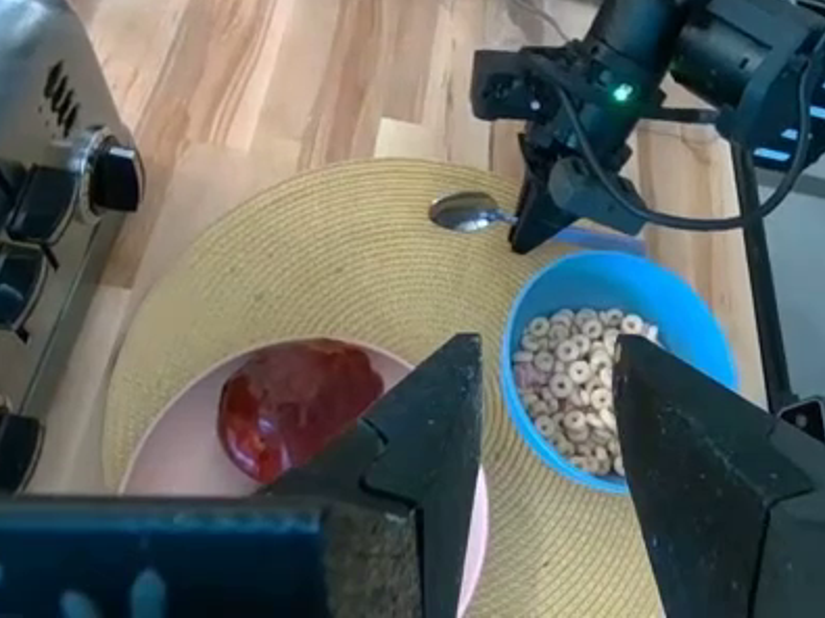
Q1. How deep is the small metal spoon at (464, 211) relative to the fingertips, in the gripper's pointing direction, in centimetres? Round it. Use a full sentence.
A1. Along the tool axis, the small metal spoon at (464, 211) sits beyond the tool tip by 38 cm.

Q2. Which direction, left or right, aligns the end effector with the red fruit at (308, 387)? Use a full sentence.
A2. In this image, the red fruit at (308, 387) sits on the gripper's left.

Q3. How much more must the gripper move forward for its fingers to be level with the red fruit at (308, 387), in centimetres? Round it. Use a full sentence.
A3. Projected onto the approach axis, the distance from the fingertips to the red fruit at (308, 387) comes to 20 cm.

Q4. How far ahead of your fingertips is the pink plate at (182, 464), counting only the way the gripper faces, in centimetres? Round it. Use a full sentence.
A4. Looking down the gripper's axis, the fingertips are behind the pink plate at (182, 464) by 21 cm.

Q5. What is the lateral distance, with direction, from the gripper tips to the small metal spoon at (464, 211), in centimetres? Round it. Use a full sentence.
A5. The lateral move that lines the hand up with the small metal spoon at (464, 211) is 3 cm to the left.

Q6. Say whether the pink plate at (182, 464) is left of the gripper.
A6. yes

